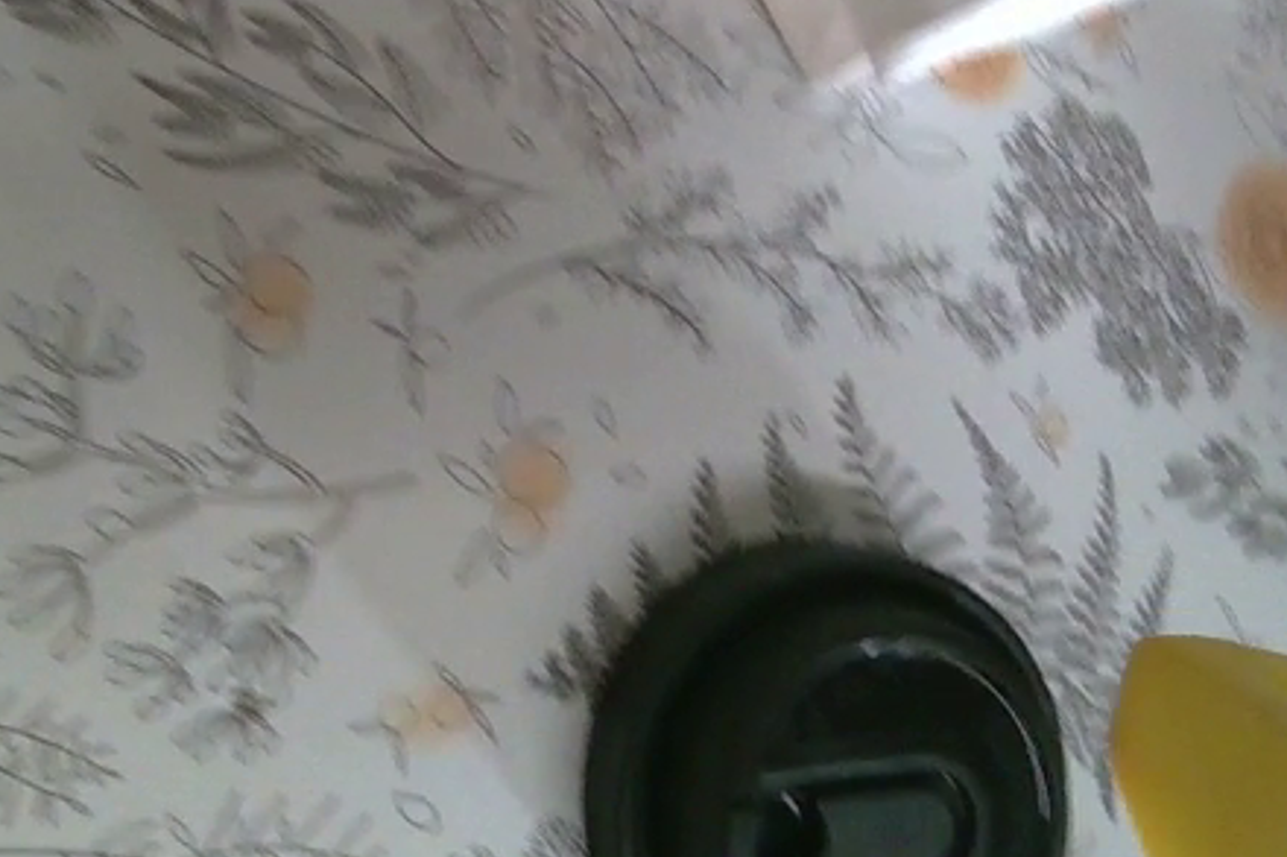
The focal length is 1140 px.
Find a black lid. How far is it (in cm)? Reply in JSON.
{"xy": [829, 770], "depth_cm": 18.5}
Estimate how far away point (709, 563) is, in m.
0.218
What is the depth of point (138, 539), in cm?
18.6
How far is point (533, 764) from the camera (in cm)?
20.4
